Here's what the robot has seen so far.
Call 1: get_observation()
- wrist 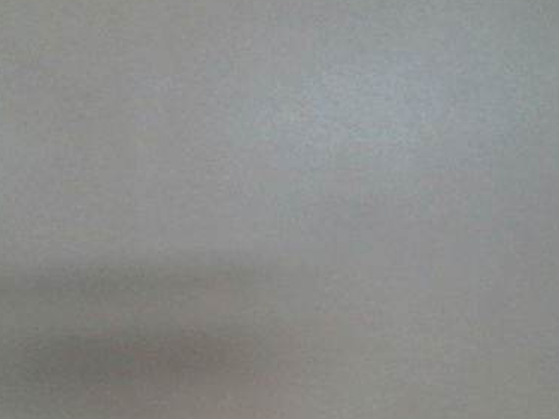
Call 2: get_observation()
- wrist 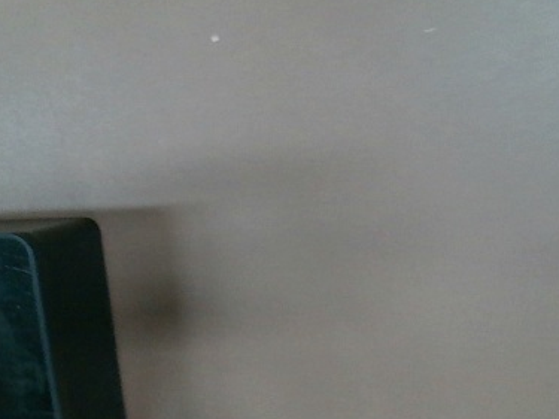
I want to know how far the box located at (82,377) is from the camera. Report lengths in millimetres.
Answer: Approximately 377 millimeters.
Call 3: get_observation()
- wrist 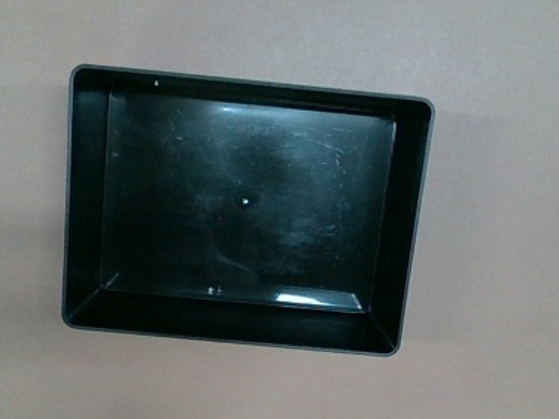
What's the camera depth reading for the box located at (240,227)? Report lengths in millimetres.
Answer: 626 millimeters or so.
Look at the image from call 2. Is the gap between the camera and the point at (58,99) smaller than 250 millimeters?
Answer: no
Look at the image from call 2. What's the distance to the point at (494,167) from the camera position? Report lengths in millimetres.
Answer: Maybe 377 millimeters.
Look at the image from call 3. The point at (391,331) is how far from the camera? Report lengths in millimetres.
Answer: 570 millimeters from the camera.
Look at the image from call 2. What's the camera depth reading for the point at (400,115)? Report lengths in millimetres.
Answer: Depth: 383 millimeters.
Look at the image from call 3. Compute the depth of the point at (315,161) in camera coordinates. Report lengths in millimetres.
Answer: 617 millimeters.
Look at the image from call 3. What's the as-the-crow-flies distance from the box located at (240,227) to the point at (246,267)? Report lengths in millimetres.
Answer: Around 45 millimeters, point to point.
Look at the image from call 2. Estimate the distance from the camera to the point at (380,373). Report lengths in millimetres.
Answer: Around 417 millimeters.
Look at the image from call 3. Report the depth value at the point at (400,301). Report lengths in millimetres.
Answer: Roughly 563 millimeters.
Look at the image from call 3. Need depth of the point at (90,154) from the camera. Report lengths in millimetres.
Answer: 569 millimeters.
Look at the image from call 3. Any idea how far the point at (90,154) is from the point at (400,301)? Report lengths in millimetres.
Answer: That's roughly 338 millimeters.
